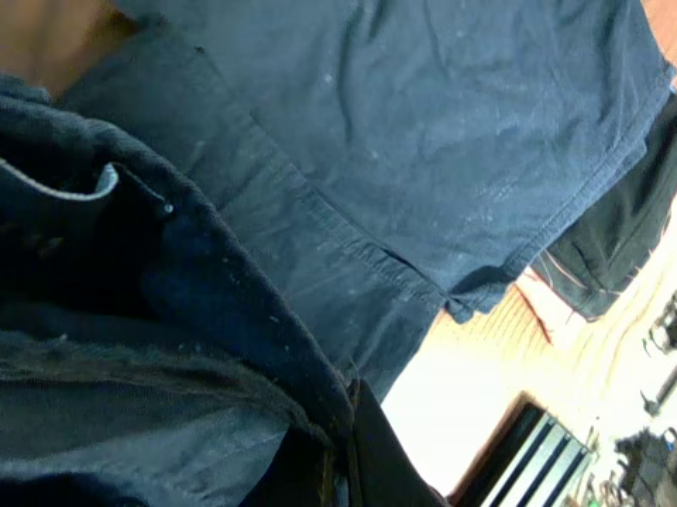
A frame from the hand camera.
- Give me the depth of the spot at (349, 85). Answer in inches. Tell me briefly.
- From where the picture was taken, the spot at (349, 85) is about 11.3 in away.
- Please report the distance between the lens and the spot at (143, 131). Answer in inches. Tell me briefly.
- In camera coordinates, the spot at (143, 131) has a depth of 10.2 in.
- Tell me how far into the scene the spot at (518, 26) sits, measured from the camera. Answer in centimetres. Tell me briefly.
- From where the picture was taken, the spot at (518, 26) is about 30.8 cm away.
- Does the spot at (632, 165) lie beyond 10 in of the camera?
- Yes
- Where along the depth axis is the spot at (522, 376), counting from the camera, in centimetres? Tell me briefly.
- Seen from the camera, the spot at (522, 376) lies at a depth of 35.1 cm.
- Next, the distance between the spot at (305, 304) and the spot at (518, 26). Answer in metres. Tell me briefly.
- The spot at (305, 304) and the spot at (518, 26) sit about 0.236 m from each other.
